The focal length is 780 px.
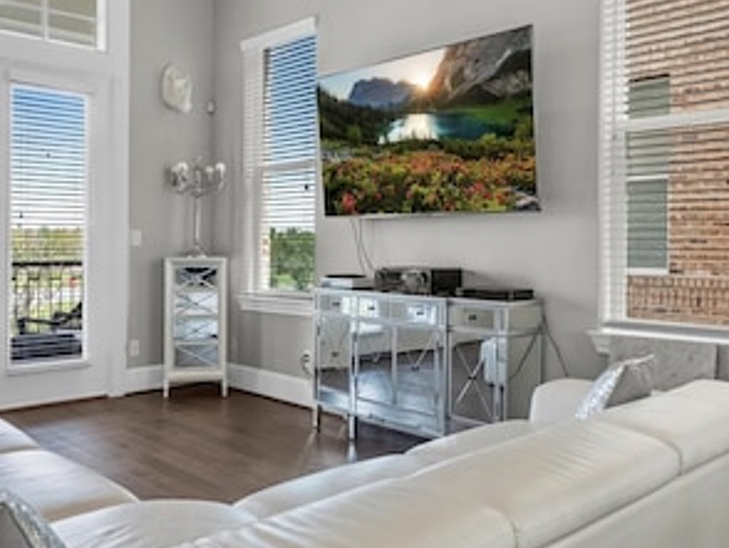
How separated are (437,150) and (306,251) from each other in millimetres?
1553

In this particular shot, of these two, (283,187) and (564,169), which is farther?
(283,187)

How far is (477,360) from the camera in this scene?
3.70m

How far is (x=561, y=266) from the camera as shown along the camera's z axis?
12.1 feet

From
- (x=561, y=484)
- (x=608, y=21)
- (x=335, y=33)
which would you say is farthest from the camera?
(x=335, y=33)

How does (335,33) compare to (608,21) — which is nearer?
(608,21)

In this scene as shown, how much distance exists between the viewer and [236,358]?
570cm

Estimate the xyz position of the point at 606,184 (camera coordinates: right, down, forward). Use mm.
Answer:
(1076, -406, 3496)

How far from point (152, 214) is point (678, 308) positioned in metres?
3.63

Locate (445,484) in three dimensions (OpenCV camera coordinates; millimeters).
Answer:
(145, 383, 1449)

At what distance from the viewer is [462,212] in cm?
391

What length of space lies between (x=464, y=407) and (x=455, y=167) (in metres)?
1.18

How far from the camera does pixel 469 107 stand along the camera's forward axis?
375cm

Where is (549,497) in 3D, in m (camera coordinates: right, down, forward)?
(0.34, 0.41, 1.49)

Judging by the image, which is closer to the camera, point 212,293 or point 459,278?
point 459,278

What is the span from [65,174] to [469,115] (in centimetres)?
286

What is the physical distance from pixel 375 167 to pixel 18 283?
8.11 ft

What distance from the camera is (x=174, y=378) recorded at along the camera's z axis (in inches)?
210

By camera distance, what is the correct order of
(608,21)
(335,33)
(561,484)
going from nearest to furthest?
(561,484)
(608,21)
(335,33)

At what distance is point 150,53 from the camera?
546 cm

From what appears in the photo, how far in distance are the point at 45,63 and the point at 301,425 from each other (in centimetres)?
285

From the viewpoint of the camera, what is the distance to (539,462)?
162 cm

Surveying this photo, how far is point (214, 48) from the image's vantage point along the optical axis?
5823 mm
